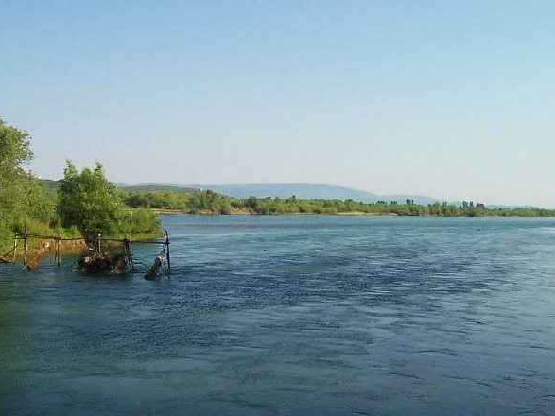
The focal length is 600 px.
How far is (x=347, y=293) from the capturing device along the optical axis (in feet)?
99.2

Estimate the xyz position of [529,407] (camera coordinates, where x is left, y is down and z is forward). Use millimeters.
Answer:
(-5792, 4595, 14138)

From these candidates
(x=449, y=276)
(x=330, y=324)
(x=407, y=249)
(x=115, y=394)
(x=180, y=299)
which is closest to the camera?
(x=115, y=394)

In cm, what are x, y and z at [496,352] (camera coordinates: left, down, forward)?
(-671, 442, 1881)

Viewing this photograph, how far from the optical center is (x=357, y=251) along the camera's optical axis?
56.3 metres

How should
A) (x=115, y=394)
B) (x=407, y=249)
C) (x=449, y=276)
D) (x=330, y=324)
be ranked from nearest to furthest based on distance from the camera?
(x=115, y=394) → (x=330, y=324) → (x=449, y=276) → (x=407, y=249)

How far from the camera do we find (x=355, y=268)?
1637 inches

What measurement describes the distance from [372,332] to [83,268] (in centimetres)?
2357

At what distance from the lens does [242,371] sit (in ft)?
53.9

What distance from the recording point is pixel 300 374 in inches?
642

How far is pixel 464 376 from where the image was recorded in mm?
16355

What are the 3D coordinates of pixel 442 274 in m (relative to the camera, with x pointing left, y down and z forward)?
(-10.46, 4.22, 38.74)

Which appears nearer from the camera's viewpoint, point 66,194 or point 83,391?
point 83,391

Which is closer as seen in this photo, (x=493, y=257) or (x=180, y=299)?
(x=180, y=299)

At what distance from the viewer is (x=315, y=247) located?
6216cm

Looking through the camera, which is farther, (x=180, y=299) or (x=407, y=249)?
(x=407, y=249)

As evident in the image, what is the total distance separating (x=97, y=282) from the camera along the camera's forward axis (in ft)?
112

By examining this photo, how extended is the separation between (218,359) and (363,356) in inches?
169

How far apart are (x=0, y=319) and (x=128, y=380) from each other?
30.2 feet

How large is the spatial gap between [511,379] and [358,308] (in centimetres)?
1013

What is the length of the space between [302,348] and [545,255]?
125 ft

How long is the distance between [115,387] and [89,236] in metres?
35.2

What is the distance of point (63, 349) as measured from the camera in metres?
18.2
